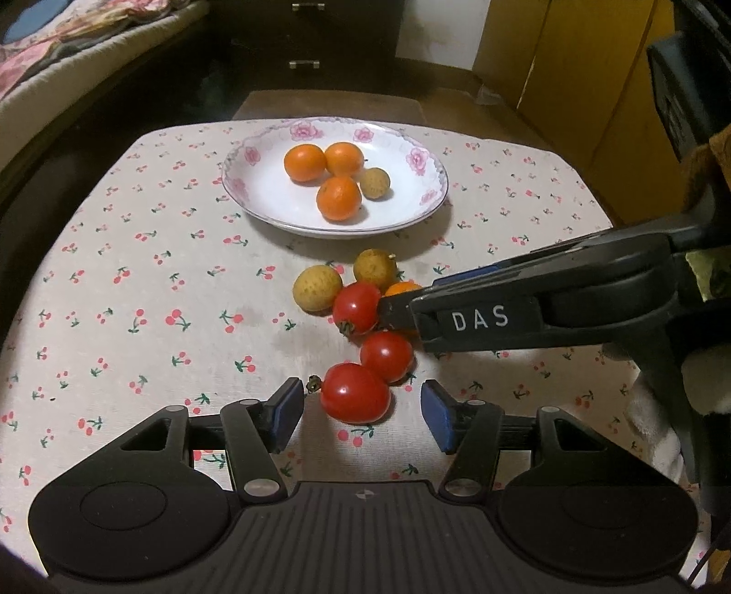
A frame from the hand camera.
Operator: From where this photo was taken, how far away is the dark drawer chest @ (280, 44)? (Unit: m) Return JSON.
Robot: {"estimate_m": 0.767}
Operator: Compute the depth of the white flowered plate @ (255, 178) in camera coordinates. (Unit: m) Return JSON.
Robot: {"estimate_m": 0.269}
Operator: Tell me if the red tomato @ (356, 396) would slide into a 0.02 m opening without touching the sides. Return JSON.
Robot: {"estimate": false}
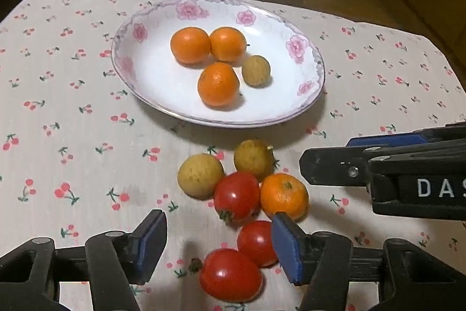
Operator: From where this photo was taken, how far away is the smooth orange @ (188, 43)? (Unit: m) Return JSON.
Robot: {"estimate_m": 0.286}
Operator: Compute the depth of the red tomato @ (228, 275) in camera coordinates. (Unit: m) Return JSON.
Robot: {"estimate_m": 0.172}
